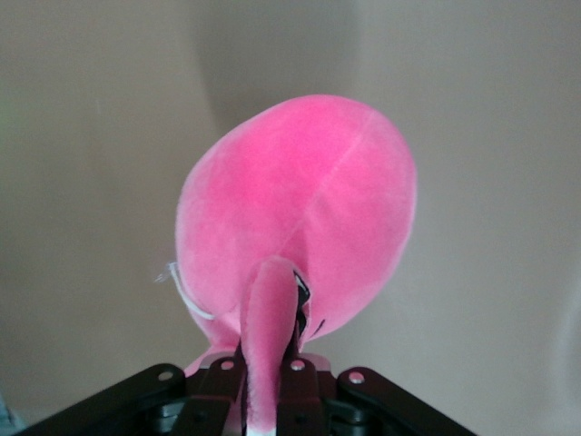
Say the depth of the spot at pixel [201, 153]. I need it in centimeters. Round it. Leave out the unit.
44
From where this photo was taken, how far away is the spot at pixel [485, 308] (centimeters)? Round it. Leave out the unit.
48
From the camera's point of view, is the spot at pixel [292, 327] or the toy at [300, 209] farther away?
toy at [300, 209]
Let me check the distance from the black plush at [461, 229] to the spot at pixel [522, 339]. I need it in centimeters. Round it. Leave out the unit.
Black plush not visible.
